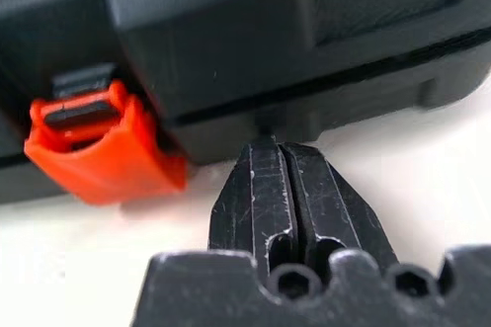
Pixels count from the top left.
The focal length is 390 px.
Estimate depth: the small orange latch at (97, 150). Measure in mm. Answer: It's roughly 82 mm from the lens.
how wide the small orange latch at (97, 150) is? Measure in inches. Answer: I'd put it at 1.1 in.
